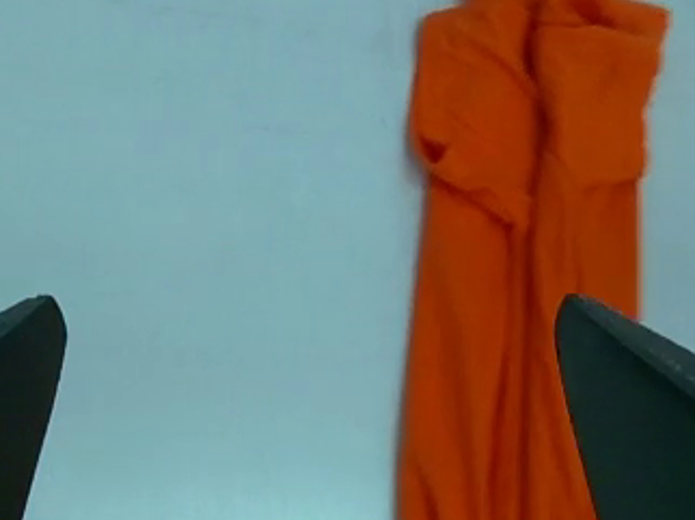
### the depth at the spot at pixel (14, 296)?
17.8 inches

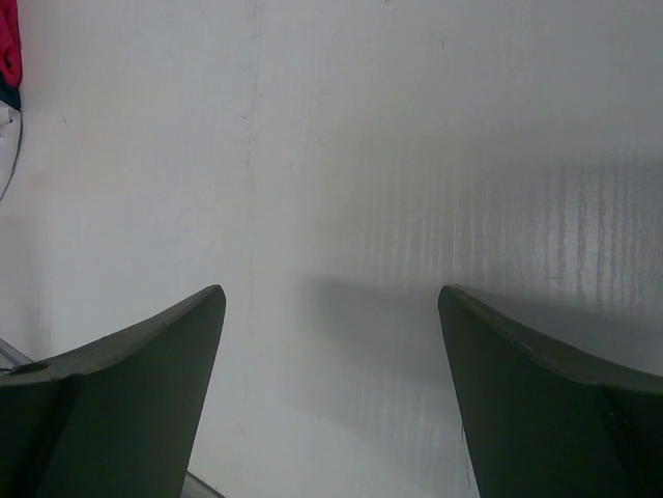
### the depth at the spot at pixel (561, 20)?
5.1 inches

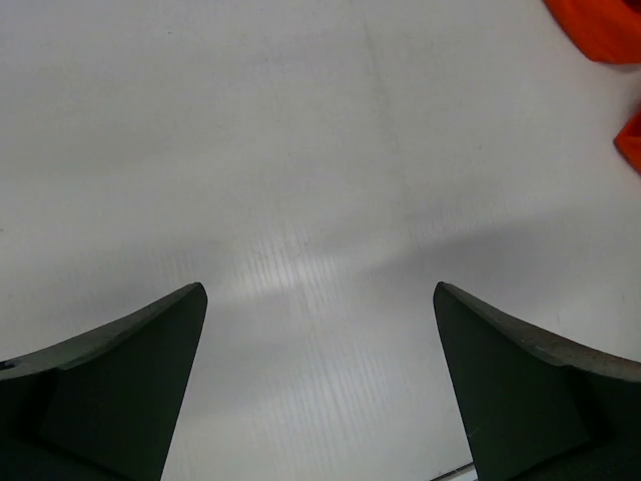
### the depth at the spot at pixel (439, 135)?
13.5 inches

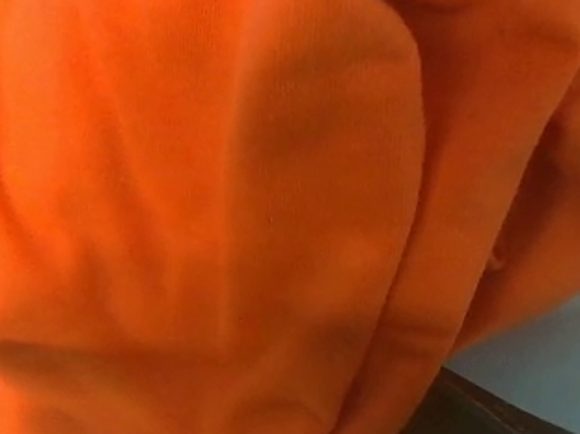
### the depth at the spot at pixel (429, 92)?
4.5 inches

